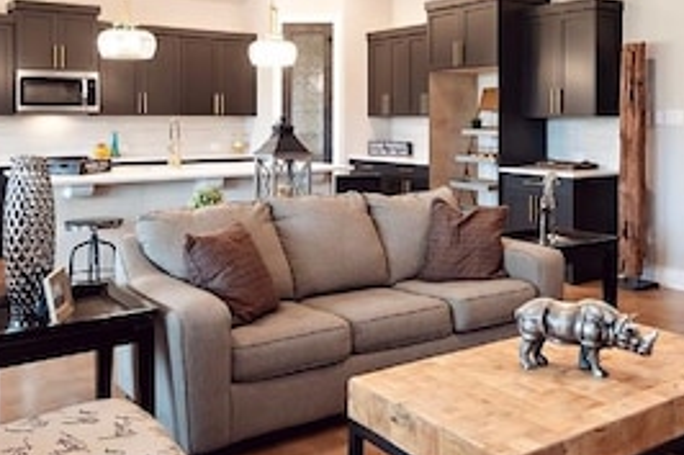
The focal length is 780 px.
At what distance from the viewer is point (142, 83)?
329 inches

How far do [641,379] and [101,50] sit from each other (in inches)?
196

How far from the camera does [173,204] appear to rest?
5935 mm

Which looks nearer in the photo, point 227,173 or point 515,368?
point 515,368

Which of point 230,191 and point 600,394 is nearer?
point 600,394

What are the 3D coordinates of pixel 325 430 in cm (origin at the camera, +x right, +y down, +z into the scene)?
(-5, 84, 346)

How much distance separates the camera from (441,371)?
8.90 ft

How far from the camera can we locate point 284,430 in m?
3.40

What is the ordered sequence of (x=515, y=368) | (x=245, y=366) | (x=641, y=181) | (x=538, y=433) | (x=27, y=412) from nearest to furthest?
(x=538, y=433), (x=515, y=368), (x=245, y=366), (x=27, y=412), (x=641, y=181)

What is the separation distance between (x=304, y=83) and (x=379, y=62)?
0.88m

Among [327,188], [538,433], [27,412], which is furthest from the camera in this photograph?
[327,188]

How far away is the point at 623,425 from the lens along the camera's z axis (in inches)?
89.8

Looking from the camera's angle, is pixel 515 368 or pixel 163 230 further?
pixel 163 230

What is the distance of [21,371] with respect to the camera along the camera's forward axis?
14.3ft

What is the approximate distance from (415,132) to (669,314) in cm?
387

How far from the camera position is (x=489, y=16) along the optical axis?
6521 millimetres

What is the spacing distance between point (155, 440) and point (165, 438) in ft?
0.13

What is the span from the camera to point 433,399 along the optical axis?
2464mm

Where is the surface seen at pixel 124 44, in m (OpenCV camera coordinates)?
(-1.66, -1.43, 6.09)

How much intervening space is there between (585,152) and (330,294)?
3.51m

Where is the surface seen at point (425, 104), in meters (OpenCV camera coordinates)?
(0.85, -1.24, 7.62)

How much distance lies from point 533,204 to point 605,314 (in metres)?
3.86

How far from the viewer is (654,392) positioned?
2.46 m
